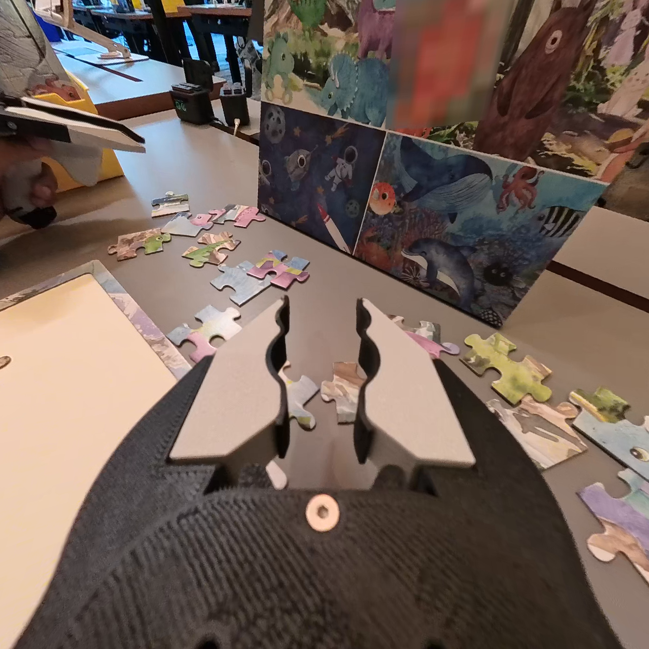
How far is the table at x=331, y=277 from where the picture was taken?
It's about 10.6 inches away.
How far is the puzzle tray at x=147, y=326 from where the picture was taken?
It's about 9.1 inches away.
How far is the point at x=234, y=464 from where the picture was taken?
It's about 2.5 inches away.
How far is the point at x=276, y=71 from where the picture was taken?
It's about 10.2 inches away.
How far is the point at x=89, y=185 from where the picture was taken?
It's about 11.7 inches away.
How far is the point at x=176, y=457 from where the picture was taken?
It's about 2.5 inches away.
